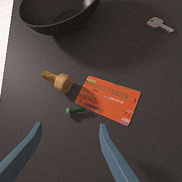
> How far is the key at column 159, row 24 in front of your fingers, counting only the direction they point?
5.3 inches.
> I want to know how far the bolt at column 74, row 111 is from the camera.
7.4 inches.
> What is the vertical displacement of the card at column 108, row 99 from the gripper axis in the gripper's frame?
0.5 inches up.
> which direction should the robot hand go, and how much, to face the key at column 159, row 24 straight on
5.7 inches right, then 4.7 inches up.
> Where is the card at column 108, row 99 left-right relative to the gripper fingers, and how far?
2.1 inches right.
